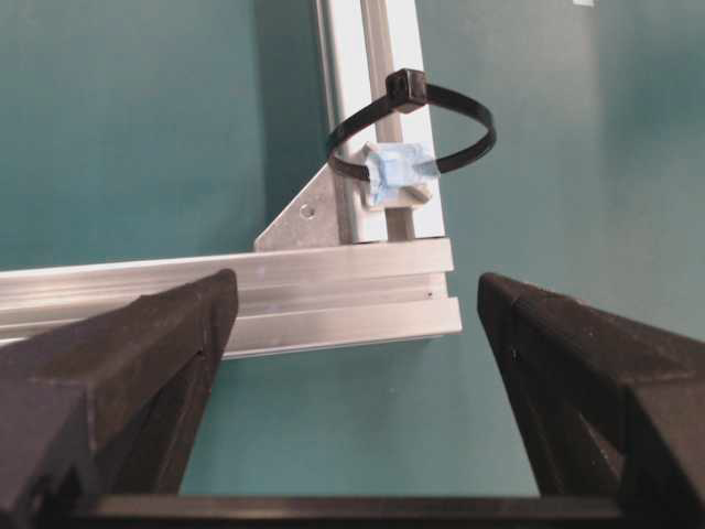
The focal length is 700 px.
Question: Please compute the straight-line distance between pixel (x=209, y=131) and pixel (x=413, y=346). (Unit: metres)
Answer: I get 0.100m.

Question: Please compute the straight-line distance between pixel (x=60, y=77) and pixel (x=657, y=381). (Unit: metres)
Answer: I get 0.208m.

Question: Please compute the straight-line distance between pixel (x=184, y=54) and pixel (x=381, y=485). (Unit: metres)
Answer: I get 0.159m.

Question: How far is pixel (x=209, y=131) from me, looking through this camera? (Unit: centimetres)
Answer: It's roughly 23.7cm from the lens.

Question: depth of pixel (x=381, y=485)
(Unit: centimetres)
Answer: It's roughly 22.7cm from the lens.

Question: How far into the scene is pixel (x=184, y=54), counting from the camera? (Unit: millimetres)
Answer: About 241mm.

